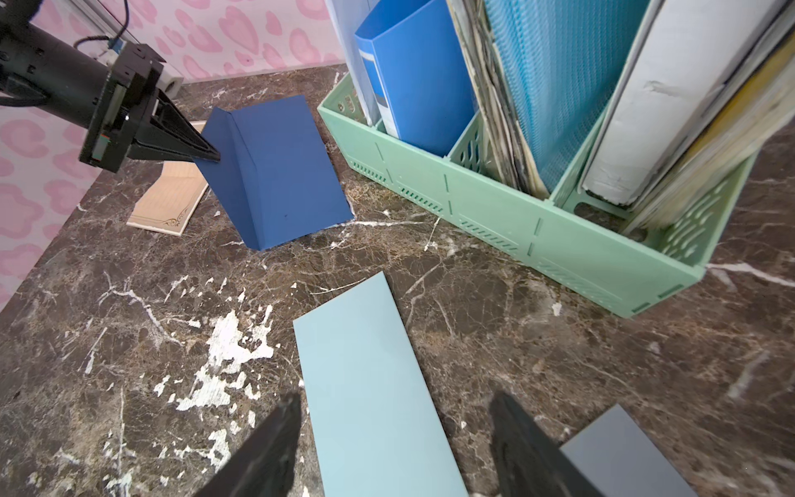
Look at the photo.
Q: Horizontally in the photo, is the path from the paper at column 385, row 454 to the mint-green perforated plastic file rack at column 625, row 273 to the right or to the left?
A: right
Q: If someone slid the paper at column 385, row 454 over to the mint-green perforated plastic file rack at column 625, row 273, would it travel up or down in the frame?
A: up
